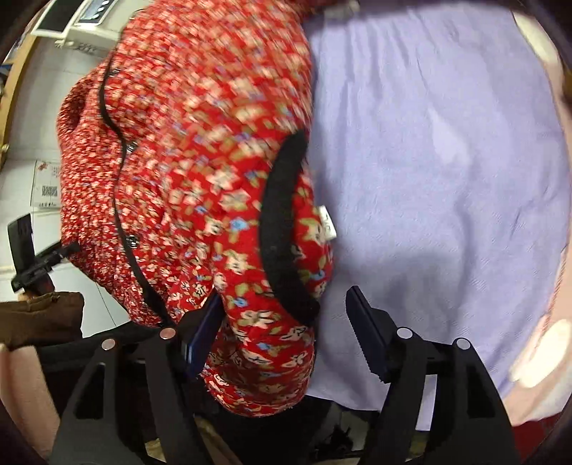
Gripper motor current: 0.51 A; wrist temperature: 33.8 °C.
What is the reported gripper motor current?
0.51 A

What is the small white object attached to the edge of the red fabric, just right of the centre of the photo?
A fabric tag

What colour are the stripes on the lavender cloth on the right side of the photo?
The lavender cloth has no stripes, as it is a plain colour.

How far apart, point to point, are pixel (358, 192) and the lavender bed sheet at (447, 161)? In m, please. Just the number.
0.069

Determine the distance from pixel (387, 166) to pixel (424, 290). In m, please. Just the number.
0.087

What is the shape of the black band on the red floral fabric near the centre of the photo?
It is a long, narrow, curved strip.

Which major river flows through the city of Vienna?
The Danube

